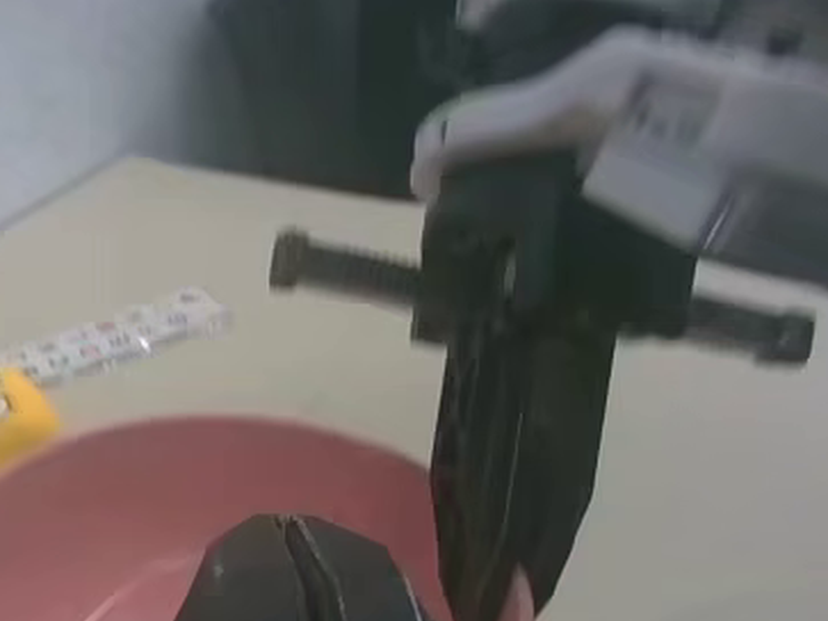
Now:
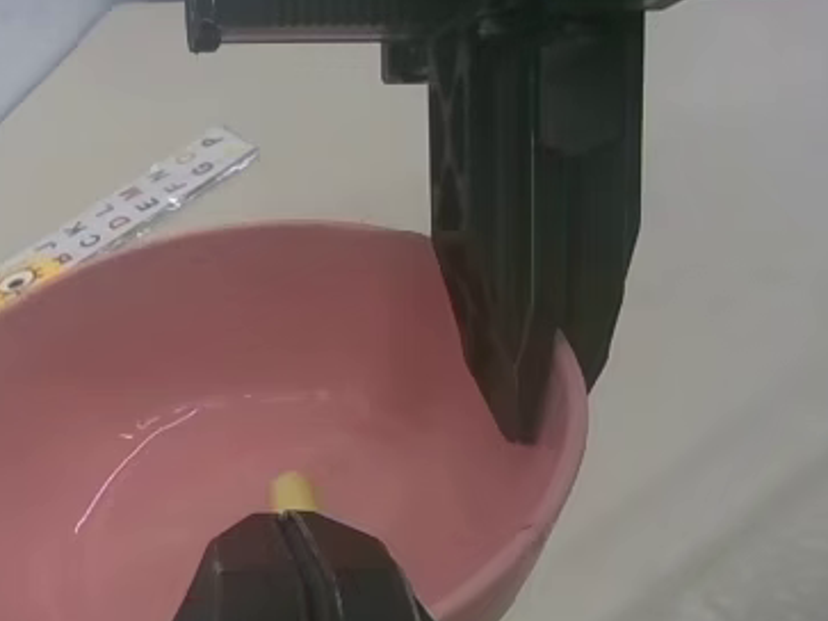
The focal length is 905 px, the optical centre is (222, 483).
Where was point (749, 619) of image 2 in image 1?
out of view
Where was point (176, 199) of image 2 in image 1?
[148, 343]
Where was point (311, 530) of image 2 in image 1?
on the gripper
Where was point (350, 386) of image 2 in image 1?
hidden
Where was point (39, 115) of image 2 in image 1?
[35, 235]
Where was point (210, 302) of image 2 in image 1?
[176, 467]
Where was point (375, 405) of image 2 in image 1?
hidden
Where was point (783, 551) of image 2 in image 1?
out of view
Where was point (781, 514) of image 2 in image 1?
out of view
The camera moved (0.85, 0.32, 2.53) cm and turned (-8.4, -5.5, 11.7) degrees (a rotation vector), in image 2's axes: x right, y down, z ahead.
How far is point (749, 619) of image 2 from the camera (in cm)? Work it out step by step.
In image 1: out of view, so can't triangulate
Estimated depth ≈ 31.0 cm
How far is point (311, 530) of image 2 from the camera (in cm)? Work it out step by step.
In image 1: it moves with the camera, so can't triangulate
Estimated depth ≈ 8.5 cm
